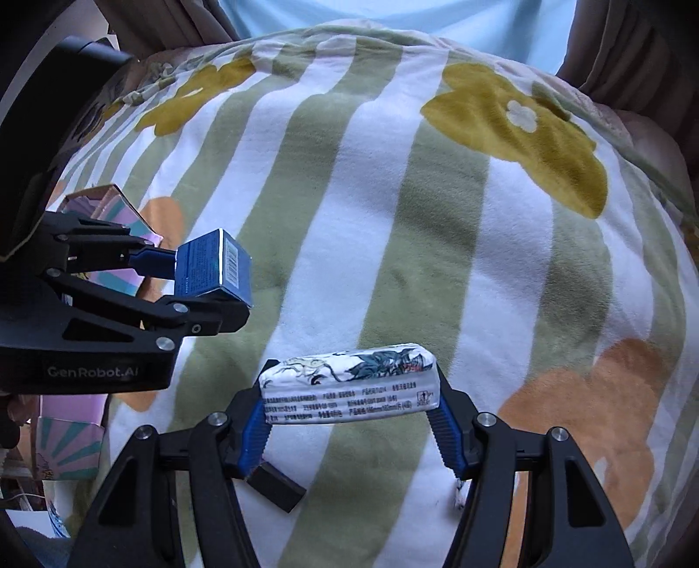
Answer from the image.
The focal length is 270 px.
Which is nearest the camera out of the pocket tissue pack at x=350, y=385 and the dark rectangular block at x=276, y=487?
The pocket tissue pack
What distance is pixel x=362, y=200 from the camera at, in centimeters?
About 22.6 cm
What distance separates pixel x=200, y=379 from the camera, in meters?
About 0.199 m
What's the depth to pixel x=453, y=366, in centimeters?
About 18.3 cm
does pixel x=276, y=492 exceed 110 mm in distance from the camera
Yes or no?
Yes
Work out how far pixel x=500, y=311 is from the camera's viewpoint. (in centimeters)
About 18.5 cm
